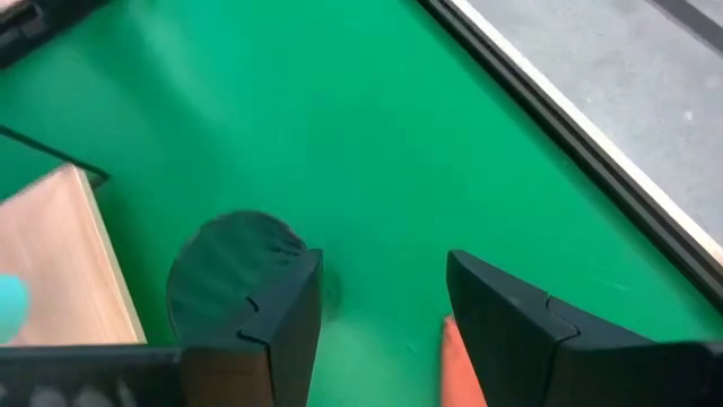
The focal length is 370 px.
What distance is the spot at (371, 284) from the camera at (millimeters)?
It's roughly 358 millimeters from the lens.
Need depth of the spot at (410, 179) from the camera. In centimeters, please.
It's roughly 38.0 centimeters from the lens.
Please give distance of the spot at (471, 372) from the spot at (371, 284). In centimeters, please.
About 11.6 centimeters, straight-line.
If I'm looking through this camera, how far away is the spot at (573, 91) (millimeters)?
Estimated at 1277 millimeters.
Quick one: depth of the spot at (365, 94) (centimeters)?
41.2 centimeters.
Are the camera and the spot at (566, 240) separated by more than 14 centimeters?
yes
